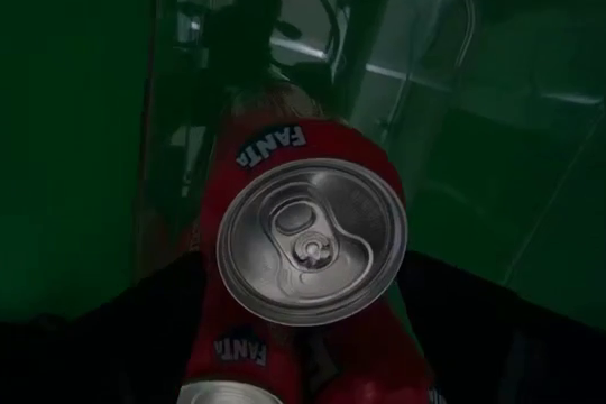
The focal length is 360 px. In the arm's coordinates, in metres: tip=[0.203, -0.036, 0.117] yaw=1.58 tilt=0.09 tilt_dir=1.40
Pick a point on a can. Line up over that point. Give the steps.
Can: pixel (303, 222)
Where the gripper would land: (298, 268)
Gap right in the image ~ -0.001 m
Gap up in the image ~ 0.018 m
Image right, in the arm's axes = (cos(yaw), sin(yaw)) = (cos(1.58), sin(1.58)) = (-0.009, 1.000)
Image up, in the arm's axes = (-sin(yaw), cos(yaw)) = (-1.000, -0.009)
Move = gap right * image right + gap up * image up = -0.001 * (-0.009, 1.000) + 0.018 * (-1.000, -0.009) = (-0.018, -0.001) m
Goal = tip + move = (0.203, -0.036) + (-0.018, -0.001) = (0.185, -0.037) m
Distance to move = sqrt((-0.018)**2 + (-0.001)**2) = 0.018 m
Already lined up (within 0.02 m)? 0.018 < 0.02, so yes
